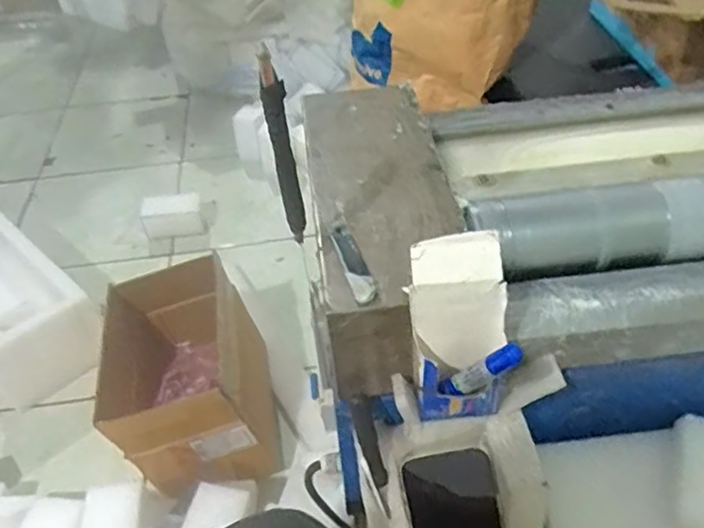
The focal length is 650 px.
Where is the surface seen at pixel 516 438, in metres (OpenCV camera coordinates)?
(0.139, 0.147, 0.548)

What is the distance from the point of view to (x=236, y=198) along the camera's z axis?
6.043 ft

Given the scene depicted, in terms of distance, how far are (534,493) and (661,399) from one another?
193 millimetres

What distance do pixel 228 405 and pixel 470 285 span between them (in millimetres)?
562

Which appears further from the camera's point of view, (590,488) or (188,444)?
(188,444)

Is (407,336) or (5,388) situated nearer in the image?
(407,336)

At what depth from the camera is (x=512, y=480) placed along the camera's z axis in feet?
1.717

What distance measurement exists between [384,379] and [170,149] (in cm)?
159.0

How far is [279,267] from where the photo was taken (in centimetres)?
153.5

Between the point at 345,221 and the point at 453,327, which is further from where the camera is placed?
the point at 345,221

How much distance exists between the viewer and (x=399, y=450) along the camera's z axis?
1.901ft

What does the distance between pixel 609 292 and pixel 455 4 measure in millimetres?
763

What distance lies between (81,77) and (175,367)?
1421mm

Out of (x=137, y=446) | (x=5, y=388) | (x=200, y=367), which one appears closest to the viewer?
(x=137, y=446)

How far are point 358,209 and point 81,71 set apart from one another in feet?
6.058

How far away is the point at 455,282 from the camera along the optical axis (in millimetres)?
494

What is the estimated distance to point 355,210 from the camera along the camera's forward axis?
594 mm

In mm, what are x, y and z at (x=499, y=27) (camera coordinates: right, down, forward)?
(263, -423, 1160)

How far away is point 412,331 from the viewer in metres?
0.531

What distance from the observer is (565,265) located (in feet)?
1.942

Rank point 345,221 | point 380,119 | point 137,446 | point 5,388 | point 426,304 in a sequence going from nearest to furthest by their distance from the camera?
point 426,304
point 345,221
point 380,119
point 137,446
point 5,388

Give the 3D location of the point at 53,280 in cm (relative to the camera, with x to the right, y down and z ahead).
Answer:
(-61.6, 3.5, 133.9)

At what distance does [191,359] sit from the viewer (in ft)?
3.555
